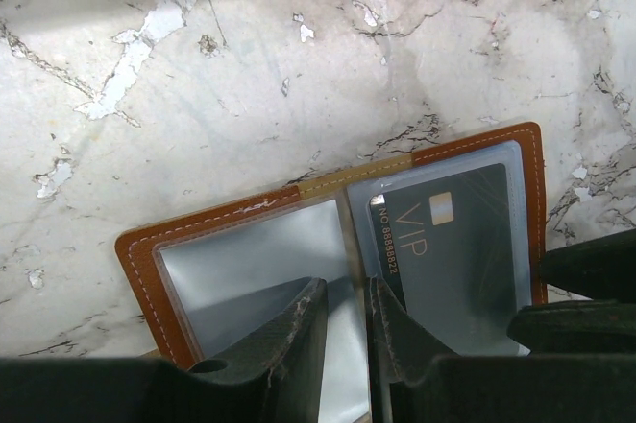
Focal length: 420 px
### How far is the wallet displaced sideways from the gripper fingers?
It's 0.028 m right.

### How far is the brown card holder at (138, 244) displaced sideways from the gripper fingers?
It's 0.064 m left.

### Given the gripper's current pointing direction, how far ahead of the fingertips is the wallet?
Estimated 0.021 m.

